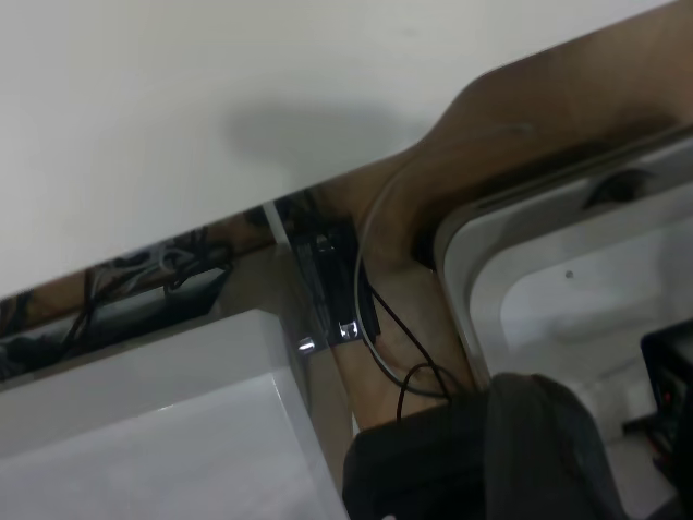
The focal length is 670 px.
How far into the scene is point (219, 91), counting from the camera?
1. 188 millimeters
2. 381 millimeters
2
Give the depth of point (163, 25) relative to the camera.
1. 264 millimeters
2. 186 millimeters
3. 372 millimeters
3
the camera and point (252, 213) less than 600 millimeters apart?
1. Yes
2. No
2
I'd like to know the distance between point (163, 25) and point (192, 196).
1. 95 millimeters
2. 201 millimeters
1
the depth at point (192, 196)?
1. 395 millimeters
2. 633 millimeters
1
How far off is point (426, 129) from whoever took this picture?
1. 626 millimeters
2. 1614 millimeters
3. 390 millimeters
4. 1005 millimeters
3
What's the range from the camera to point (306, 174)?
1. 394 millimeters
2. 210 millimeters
1
